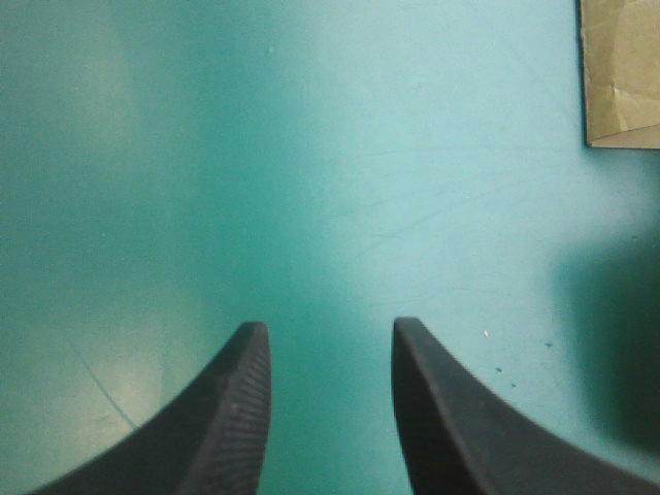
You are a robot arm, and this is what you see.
Question: Say the depth of the surface at column 40, row 193. A rough figure will do.
Answer: The depth of the surface at column 40, row 193 is 11 inches.

Question: how far the surface at column 91, row 188 from the brown board at column 621, row 72
A rough figure will do.
Answer: Between the surface at column 91, row 188 and the brown board at column 621, row 72, the distance is 11 inches.

Question: Depth estimate for the brown board at column 621, row 72, please. A rough figure will do.
Answer: Judging by eye, the brown board at column 621, row 72 is 11 inches from the camera.

